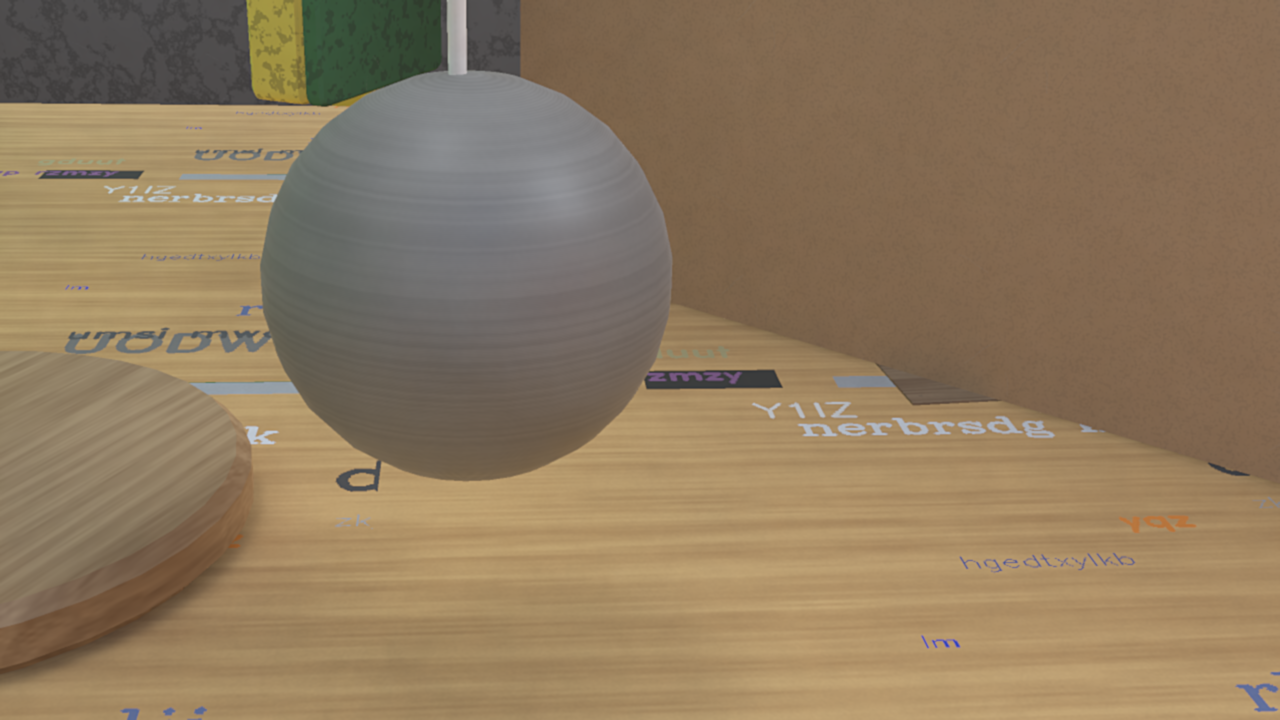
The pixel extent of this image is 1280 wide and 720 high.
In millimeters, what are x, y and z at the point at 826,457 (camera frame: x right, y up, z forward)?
(45, -24, 366)

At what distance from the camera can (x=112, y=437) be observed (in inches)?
13.07

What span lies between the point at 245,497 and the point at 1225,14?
23.9 cm

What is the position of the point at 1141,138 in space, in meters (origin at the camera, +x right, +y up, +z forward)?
(0.118, 0.052, 0.358)

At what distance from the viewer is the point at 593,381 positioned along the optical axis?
23.0 centimetres

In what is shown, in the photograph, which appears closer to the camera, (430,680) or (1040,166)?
(430,680)

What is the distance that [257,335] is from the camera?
0.430 m

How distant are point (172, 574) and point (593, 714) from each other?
88 mm

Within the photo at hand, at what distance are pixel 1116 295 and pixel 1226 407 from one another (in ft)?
0.122

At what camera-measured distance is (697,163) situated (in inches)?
17.45

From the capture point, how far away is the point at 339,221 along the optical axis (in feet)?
0.725

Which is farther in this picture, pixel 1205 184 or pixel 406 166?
pixel 1205 184

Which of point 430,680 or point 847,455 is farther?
point 847,455

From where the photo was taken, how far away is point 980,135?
384mm

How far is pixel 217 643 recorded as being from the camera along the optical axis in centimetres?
28.3

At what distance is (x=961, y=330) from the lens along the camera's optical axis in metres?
0.403

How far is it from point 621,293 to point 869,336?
0.205 meters

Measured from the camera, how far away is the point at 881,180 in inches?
15.96

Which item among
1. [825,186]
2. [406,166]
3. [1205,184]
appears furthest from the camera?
[825,186]

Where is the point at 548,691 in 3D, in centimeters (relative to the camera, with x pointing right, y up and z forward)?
(-1.6, -5.9, 27.2)

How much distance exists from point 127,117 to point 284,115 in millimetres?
68

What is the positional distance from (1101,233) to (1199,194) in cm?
2.6

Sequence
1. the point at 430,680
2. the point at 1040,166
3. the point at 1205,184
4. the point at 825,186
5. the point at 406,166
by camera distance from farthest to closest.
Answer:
the point at 825,186
the point at 1040,166
the point at 1205,184
the point at 430,680
the point at 406,166
